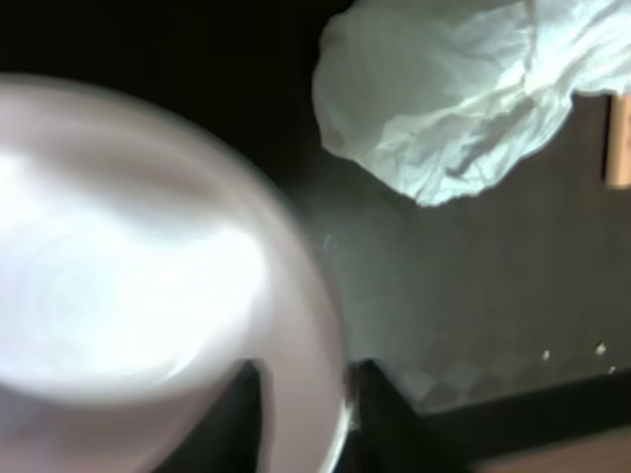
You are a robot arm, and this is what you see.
> Up or down from the gripper's aim in the wrist cam: how far to the white tissue located at x=462, y=52? Use m.
0.060 m up.
> Gripper needs to go left or right to reach the white tissue located at x=462, y=52?
Right.
> Along the gripper's axis, how far is the white tissue located at x=462, y=52 ahead of the jaws? Use m.
0.035 m.
